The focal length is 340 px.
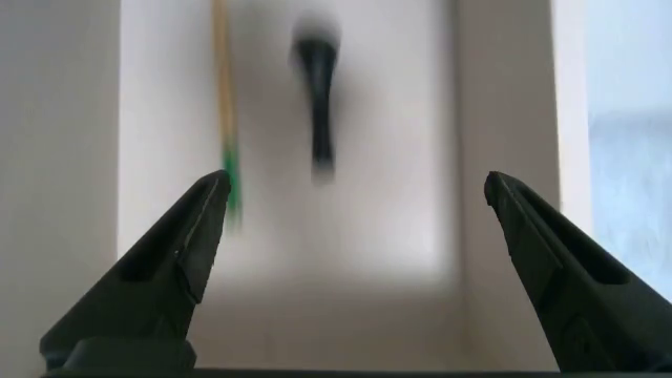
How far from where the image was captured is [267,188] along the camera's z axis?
13.26 inches

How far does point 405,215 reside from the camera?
0.33m

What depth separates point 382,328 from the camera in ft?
1.06

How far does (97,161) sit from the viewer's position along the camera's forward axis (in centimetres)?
29.0

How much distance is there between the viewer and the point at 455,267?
1.045 feet

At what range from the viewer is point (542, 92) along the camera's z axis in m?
0.20

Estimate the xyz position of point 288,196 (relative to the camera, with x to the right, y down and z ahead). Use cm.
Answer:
(-4.5, 0.9, 33.7)

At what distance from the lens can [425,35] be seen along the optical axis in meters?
0.34

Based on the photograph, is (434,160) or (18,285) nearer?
(18,285)

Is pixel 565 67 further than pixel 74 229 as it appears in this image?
No

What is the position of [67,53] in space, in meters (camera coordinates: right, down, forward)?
(-0.201, -0.102, 0.257)

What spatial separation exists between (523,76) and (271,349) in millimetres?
306

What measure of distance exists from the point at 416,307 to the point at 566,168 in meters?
0.19

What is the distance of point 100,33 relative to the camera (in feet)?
0.96

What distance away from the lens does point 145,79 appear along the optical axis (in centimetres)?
32.9

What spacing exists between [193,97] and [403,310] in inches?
11.37

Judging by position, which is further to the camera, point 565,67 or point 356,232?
point 356,232

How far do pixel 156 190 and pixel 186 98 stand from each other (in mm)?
94

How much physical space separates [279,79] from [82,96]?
167 mm

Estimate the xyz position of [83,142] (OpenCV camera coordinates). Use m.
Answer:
(-0.202, -0.037, 0.274)

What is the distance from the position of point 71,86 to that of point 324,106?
205 millimetres
